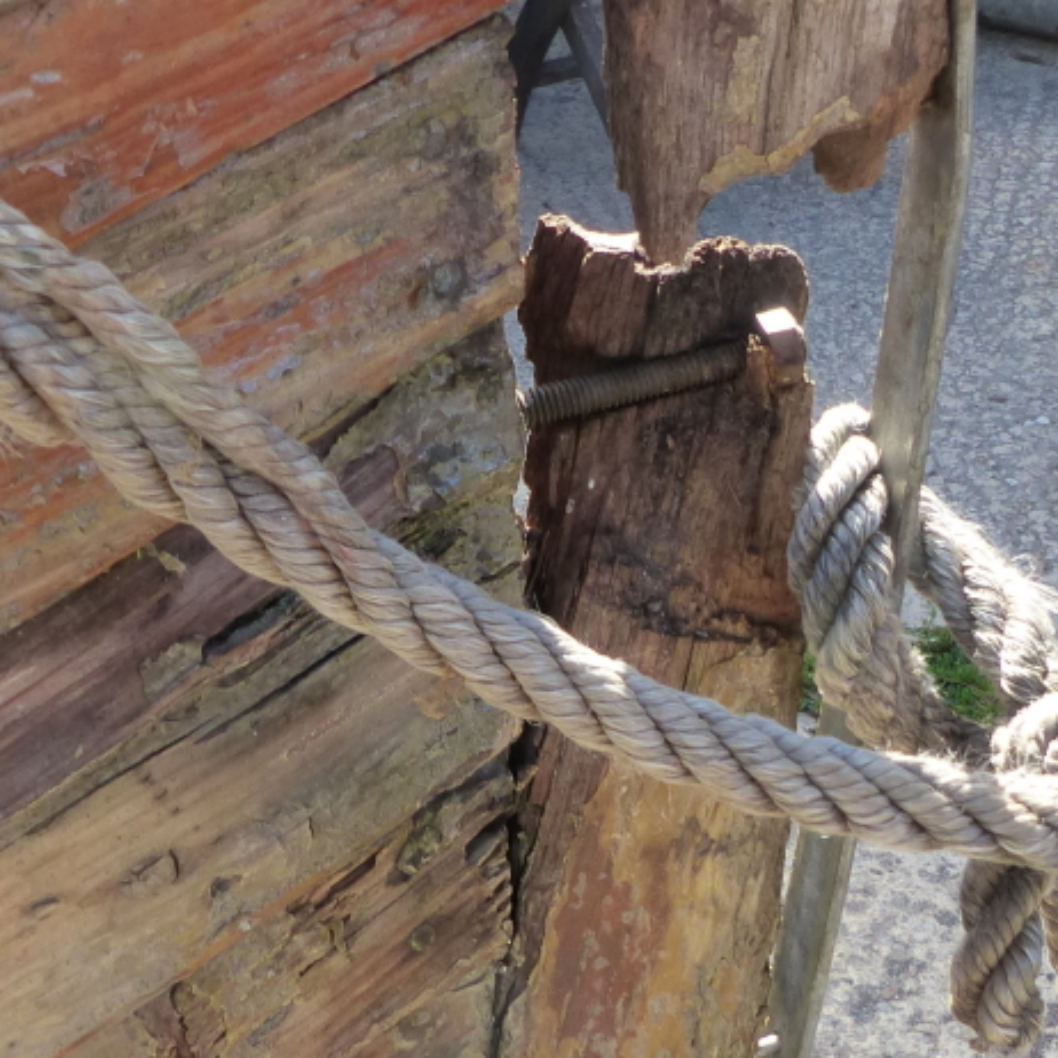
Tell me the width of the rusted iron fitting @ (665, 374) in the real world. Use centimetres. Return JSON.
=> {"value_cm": 1.3}
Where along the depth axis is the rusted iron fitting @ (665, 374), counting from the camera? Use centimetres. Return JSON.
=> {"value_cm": 92.5}
